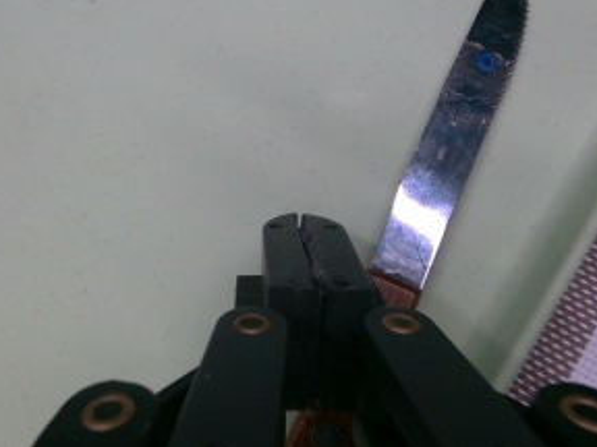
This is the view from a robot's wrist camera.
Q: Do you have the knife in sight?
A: Yes
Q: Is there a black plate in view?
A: No
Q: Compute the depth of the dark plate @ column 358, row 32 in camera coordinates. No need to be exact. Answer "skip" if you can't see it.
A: skip
